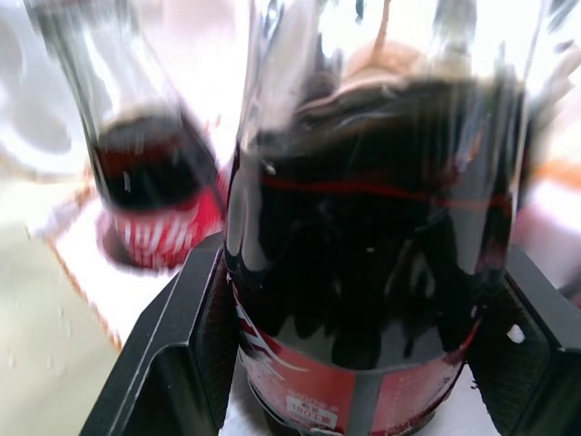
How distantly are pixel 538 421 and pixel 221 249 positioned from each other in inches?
2.57

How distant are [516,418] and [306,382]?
0.123 feet

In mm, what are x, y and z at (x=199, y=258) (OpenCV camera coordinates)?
(-18, 8, 75)

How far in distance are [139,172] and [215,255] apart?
6.7 centimetres

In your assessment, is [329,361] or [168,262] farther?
[168,262]

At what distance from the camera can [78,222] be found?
15.5 centimetres

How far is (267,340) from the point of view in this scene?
0.064 m

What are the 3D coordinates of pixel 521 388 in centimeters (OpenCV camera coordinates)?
(4.1, 3.0, 6.2)

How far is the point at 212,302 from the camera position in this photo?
6.6cm

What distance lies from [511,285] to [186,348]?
0.198 feet

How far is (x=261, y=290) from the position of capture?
0.061 m

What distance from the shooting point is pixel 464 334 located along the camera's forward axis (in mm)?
64

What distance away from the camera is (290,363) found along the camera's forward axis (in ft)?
0.208

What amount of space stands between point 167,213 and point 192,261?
0.207ft

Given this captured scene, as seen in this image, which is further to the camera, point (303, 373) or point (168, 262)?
point (168, 262)

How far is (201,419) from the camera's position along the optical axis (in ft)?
0.205

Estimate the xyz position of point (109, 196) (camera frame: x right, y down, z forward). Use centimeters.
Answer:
(-6.5, -0.8, 13.1)

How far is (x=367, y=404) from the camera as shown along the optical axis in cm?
6.3

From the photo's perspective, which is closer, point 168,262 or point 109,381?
point 109,381

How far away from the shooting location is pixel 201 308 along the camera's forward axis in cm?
6.3
